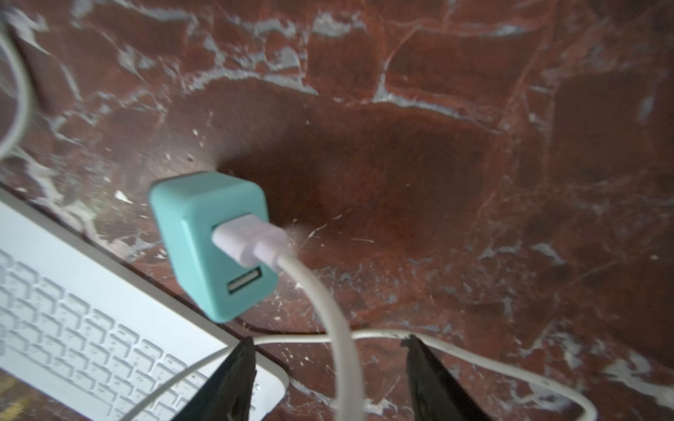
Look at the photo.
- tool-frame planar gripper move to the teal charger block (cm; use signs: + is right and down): (-4, -6)
